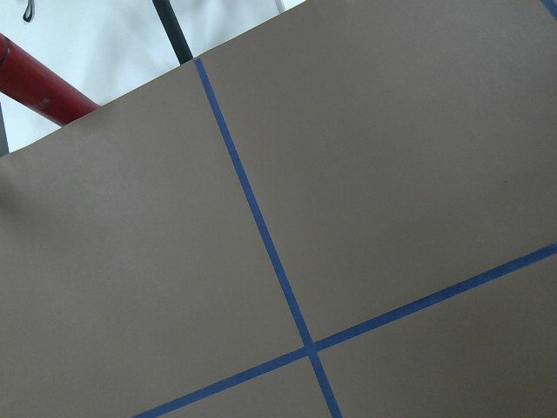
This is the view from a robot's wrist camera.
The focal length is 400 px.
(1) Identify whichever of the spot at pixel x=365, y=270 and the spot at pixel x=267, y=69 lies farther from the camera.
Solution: The spot at pixel x=267, y=69 is further away.
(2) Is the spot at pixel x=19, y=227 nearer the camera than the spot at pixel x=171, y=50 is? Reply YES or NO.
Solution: YES
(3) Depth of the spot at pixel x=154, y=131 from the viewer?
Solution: The depth is 0.532 m.
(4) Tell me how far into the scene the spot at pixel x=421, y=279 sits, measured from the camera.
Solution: About 0.421 m from the camera.
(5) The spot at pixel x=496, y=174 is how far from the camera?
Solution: Maybe 0.427 m.
